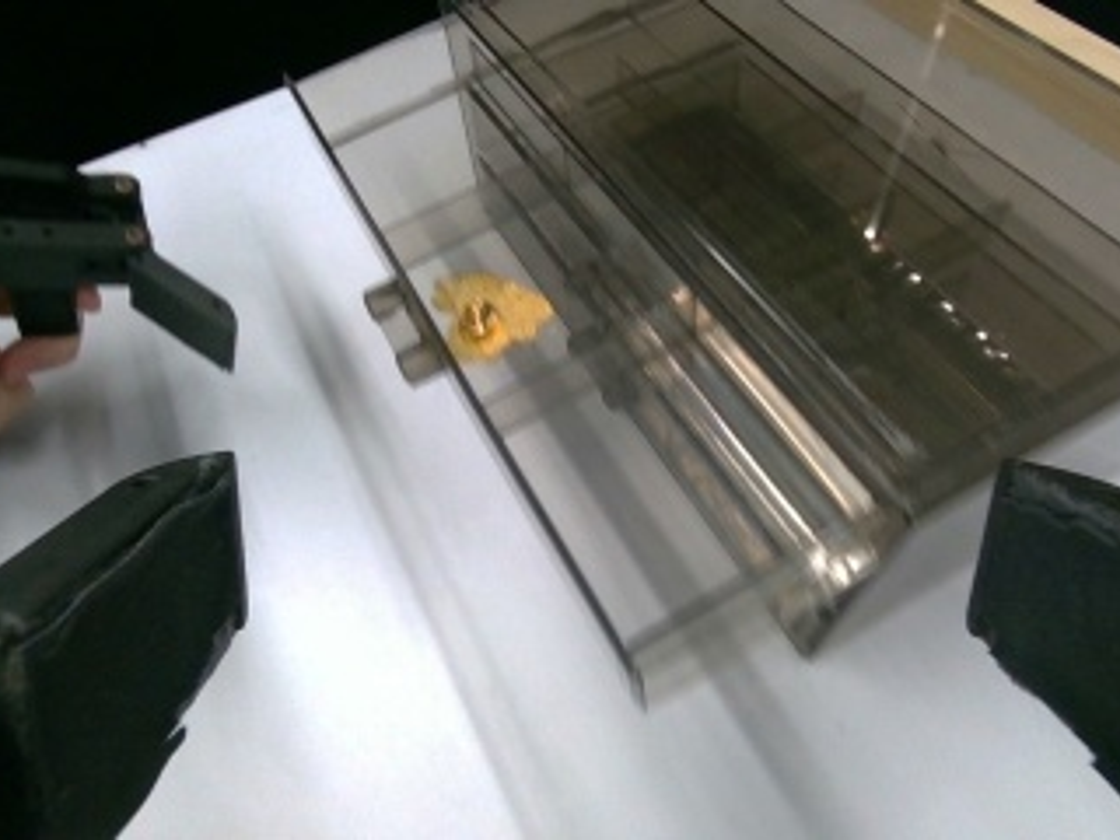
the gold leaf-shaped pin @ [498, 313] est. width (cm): 2.7
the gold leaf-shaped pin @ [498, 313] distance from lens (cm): 22.1
